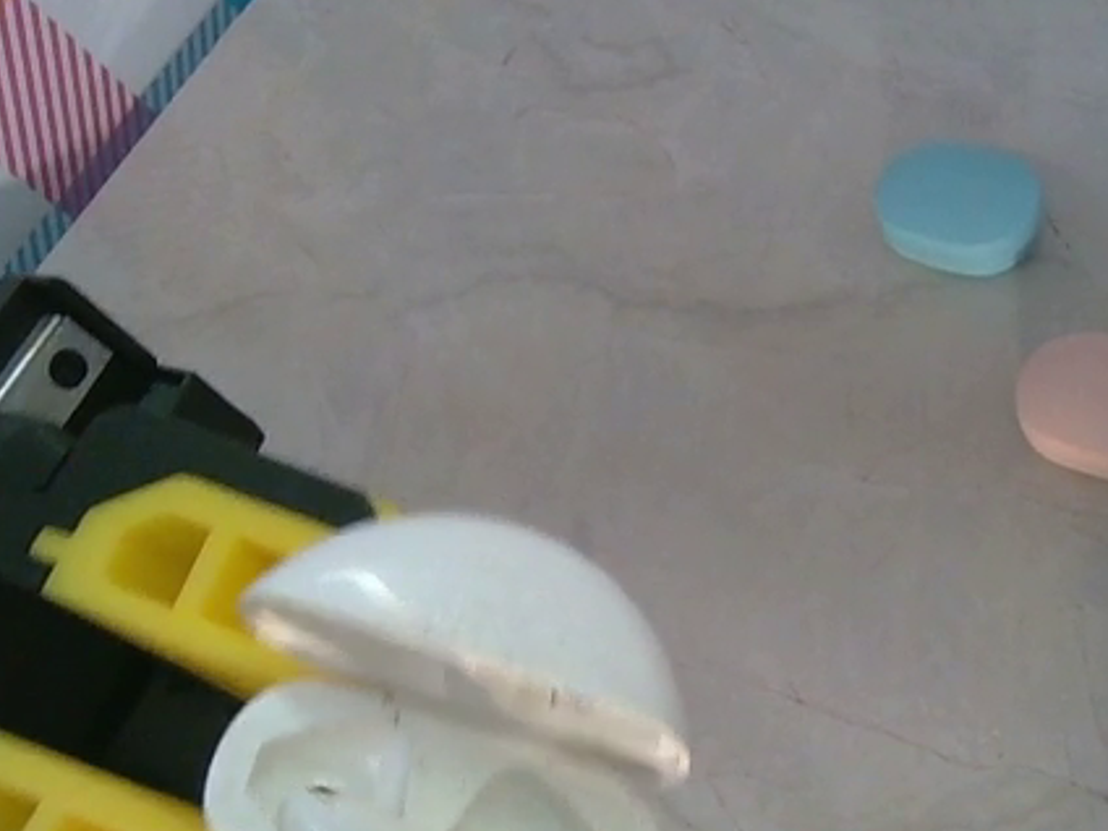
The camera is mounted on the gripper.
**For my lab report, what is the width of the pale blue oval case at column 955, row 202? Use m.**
0.059

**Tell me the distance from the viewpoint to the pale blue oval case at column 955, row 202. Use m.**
0.359

